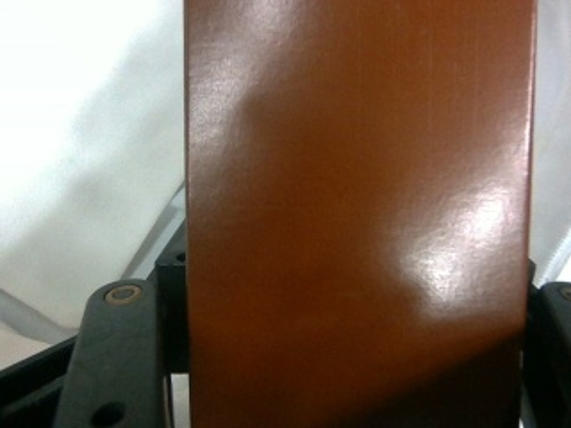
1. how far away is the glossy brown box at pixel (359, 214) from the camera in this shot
~0.068 m
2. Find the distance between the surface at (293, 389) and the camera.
~0.071 m
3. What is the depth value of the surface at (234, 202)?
~0.069 m
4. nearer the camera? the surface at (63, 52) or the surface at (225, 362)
the surface at (225, 362)
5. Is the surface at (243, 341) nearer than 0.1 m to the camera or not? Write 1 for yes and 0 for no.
1
